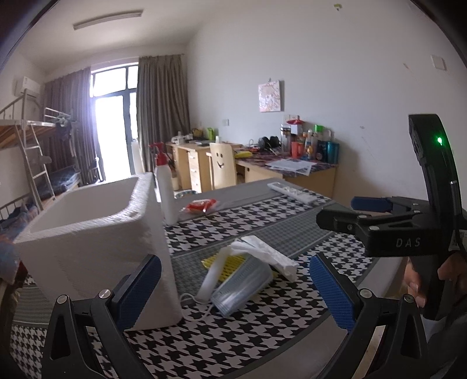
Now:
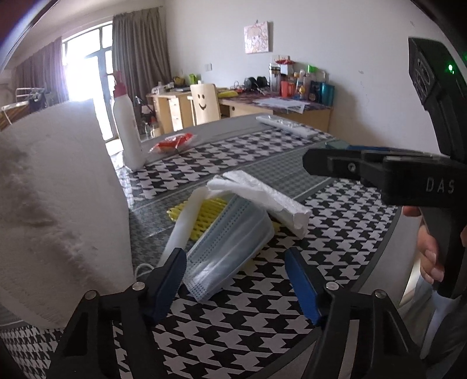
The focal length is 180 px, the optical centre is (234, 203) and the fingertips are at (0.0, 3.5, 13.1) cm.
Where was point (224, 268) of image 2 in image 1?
[241, 296]
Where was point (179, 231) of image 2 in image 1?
[212, 275]
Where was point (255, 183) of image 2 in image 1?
[263, 245]
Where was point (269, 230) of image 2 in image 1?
[269, 276]
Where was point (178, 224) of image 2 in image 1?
[211, 270]
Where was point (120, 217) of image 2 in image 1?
[165, 261]
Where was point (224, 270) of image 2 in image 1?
[241, 297]
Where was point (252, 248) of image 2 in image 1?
[258, 286]
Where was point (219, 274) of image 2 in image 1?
[238, 299]
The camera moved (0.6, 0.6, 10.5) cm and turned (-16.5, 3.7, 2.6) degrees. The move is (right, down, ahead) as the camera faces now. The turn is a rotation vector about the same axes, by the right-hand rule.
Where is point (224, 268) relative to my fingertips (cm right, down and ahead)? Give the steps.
Same point in image 1: (241, 296)
Lens distortion: too large to triangulate
Depth by eye ≈ 13.3 cm
Right of the camera ≈ -0.8 cm
Down from the camera ≈ 5.1 cm
From the fingertips = (right, down, depth) − fingertips = (-0.8, 5.1, 13.3) − (0.0, 3.5, 13.1) = (-0.8, 1.6, 0.2) cm
Would the fingertips close on that exact spot? maybe
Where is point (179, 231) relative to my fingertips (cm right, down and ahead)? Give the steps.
Same point in image 1: (212, 275)
Lens distortion: small
Corrected for the turn = (212, 275) rotated by (16.5, -3.7, -2.6) degrees = (204, 221)
Parallax in x = 204 − 179 = 25 px
Pixels from centre = 204 − 234 = -30 px
Depth = (focal length × move right − pixels from centre × move ahead) ÷ parallax = (180 × 0.6 − (-30) × 10.5) ÷ 25 = (108 − (-315)) ÷ 25 = 423 ÷ 25 = 16.9 cm
Right of the camera ≈ -5.4 cm
Down from the camera ≈ 2.7 cm
From the fingertips = (right, down, depth) − fingertips = (-5.4, 2.7, 16.9) − (0.0, 3.5, 13.1) = (-5.4, -0.8, 3.8) cm
Would the fingertips close on that exact spot? no
